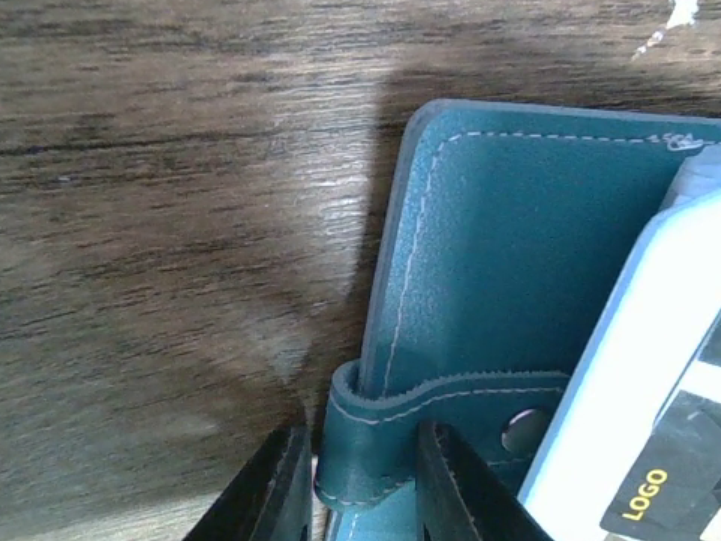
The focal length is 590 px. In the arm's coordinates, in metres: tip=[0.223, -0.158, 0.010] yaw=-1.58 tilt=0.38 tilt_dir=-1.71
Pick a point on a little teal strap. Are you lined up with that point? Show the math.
Little teal strap: pixel (366, 459)
Spot straight below the gripper: (365, 460)
Error right in the picture ≈ -0.001 m
Error up in the picture ≈ 0.005 m
Picture right, in the arm's axes = (cos(yaw), sin(yaw)) = (cos(-1.58), sin(-1.58)) = (-0.009, -1.000)
Picture up, in the arm's axes = (-sin(yaw), cos(yaw)) = (1.000, -0.009)
Move = error right · picture right + error up · picture up = -0.001 · (-0.009, -1.000) + 0.005 · (1.000, -0.009) = (0.005, 0.001) m
Goal = tip + move = (0.223, -0.158) + (0.005, 0.001) = (0.228, -0.157) m
Distance to move = √(0.005² + 0.001²) = 0.005 m
Lined up (within 0.02 m)? 0.005 < 0.02, so yes
